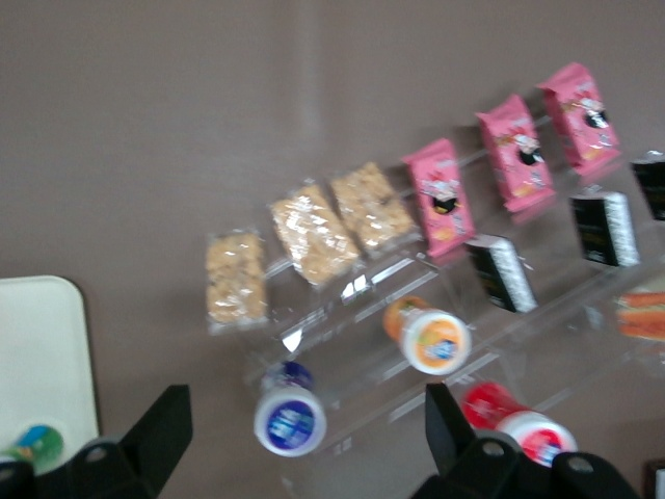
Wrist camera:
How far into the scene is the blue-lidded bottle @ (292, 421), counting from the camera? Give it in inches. Looks like 13.1 inches.
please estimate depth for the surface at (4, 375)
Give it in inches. The depth is 18.1 inches.
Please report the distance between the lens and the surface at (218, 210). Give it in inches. 18.9 inches from the camera.
